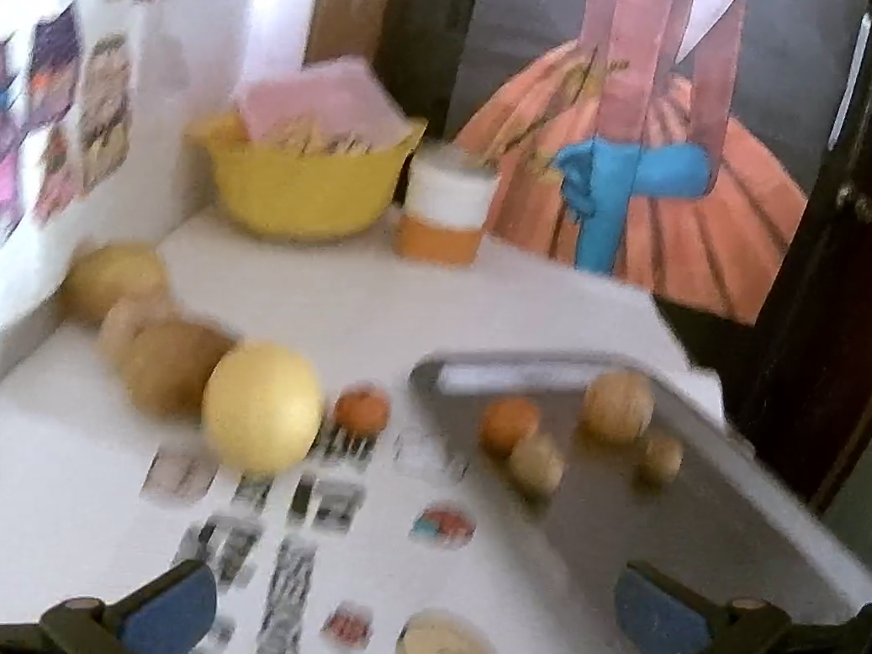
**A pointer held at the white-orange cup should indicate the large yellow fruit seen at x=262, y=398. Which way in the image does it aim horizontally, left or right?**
Left.

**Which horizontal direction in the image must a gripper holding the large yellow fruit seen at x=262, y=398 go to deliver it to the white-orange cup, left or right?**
Right.

